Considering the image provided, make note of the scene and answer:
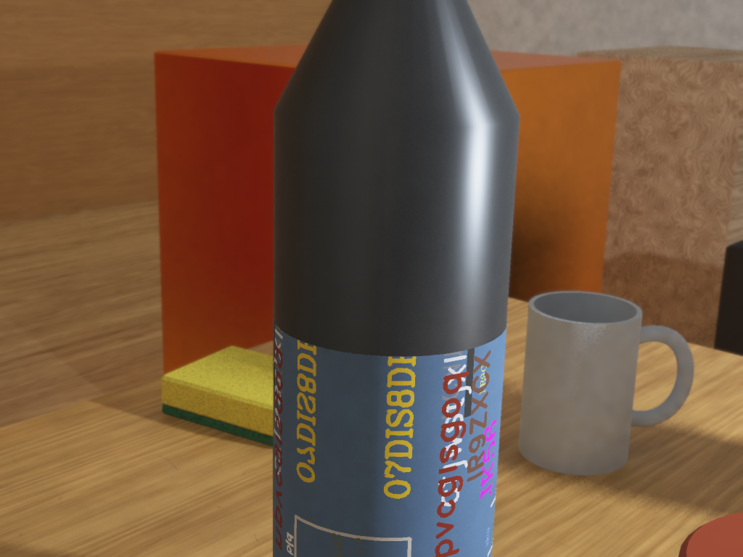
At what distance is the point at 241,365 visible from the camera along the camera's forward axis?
70.9 cm

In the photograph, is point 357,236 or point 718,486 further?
point 718,486

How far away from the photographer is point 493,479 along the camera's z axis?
402 mm

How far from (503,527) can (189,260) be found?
142.8cm

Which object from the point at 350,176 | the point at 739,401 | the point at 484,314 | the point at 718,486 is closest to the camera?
the point at 350,176

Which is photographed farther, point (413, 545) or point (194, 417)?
point (194, 417)

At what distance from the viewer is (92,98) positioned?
3.98 meters

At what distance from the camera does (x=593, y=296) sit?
0.66m

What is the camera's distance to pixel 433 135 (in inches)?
13.40

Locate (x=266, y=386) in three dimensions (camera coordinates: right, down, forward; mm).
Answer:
(-67, 69, 673)

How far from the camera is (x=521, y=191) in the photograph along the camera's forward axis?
177.6cm

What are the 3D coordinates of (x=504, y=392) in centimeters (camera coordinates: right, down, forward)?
(9.4, 8.0, 74.4)

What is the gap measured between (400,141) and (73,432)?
0.40 meters

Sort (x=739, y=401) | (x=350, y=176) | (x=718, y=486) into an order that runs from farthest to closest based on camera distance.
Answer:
(x=739, y=401) > (x=718, y=486) > (x=350, y=176)

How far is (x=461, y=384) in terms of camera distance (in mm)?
370

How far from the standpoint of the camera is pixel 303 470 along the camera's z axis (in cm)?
38.4

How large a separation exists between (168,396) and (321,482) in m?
0.33

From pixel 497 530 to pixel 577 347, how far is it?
0.12 metres

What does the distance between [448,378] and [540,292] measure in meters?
1.55

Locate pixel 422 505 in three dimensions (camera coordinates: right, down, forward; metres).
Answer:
(0.018, 0.081, 0.377)

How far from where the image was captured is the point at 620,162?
8.700ft

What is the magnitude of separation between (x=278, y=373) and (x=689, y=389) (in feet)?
1.12
